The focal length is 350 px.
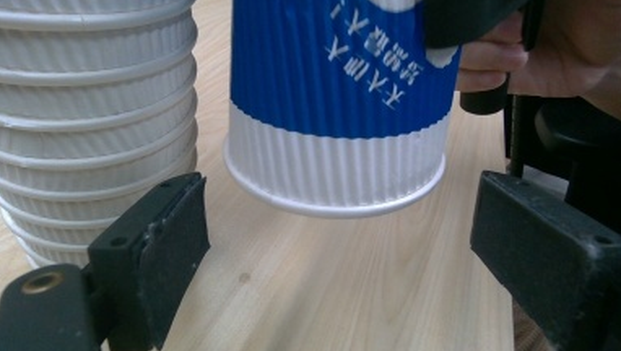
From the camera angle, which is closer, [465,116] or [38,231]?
[38,231]

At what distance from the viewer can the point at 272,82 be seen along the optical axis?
0.083m

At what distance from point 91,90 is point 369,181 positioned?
0.080 m

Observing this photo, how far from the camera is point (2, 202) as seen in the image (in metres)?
0.125

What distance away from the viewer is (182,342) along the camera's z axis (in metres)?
0.164

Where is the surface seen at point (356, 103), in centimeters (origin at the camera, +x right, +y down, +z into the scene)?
(1.1, -1.7, 8.1)

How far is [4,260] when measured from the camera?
0.172 m

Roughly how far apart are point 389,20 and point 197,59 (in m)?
0.338

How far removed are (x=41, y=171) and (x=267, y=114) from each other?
78mm

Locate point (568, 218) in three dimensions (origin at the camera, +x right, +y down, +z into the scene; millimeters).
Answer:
(51, 9, 70)

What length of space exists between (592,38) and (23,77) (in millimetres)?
236

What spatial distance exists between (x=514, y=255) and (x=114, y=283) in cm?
8.3

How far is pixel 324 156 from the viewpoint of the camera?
3.43 inches

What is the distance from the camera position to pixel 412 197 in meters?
0.099

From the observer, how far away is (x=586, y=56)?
188 millimetres

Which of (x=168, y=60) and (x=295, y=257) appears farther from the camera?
(x=295, y=257)

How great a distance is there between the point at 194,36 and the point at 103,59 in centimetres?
3.6

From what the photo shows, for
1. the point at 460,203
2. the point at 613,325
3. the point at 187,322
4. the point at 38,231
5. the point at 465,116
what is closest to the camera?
the point at 613,325

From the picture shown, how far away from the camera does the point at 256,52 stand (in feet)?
0.270

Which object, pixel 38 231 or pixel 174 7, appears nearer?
pixel 174 7

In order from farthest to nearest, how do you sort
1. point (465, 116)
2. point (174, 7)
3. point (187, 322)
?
point (465, 116) > point (187, 322) > point (174, 7)

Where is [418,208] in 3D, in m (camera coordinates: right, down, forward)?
(0.082, 0.025, 0.269)

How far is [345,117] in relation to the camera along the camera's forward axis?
8.2cm
